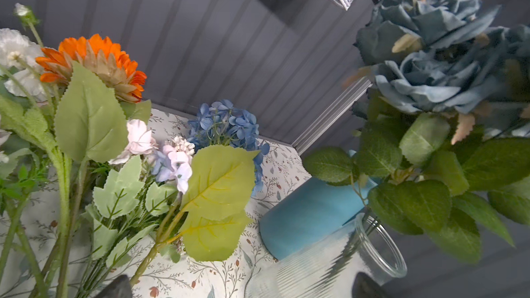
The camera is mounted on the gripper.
The forward offset of the blue cylinder vase from the gripper's fingertips along the gripper's pointing direction is 21.9 centimeters.
Right now, the orange daisy-like bloom is 28.2 centimeters from the gripper tips.
To center on the blue cylinder vase, the arm must translate right.
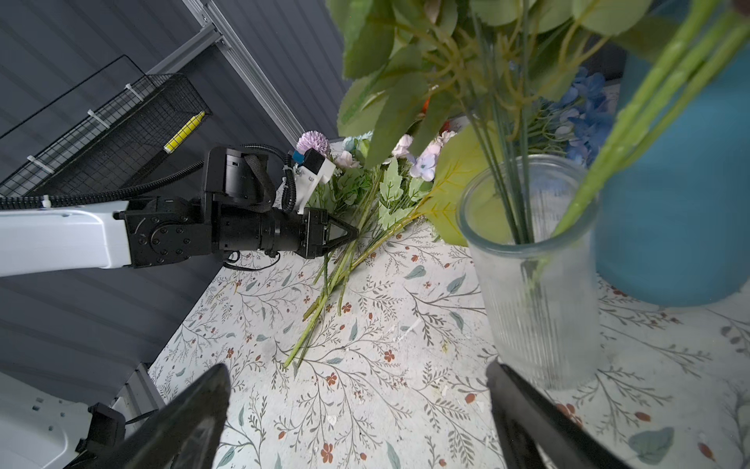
The forward offset of the blue vase from the gripper's fingertips along the gripper's pointing direction is 9.6 centimeters.
To center on the blue vase, the arm must translate right.
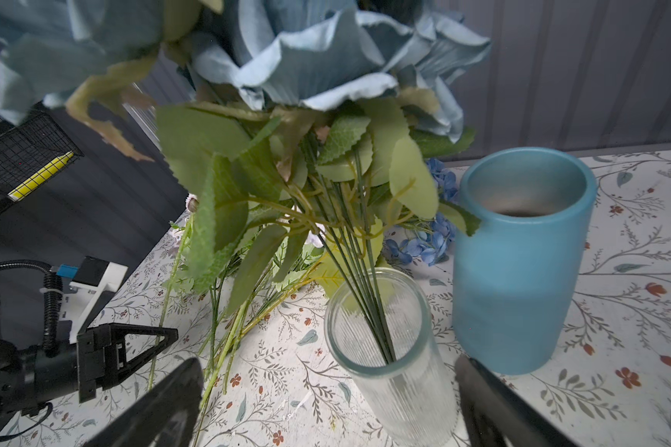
The forward offset of the matte blue vase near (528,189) from the gripper's fingertips along the gripper's pointing direction is 12.7 centimeters.
To center on the matte blue vase, the arm must translate right.
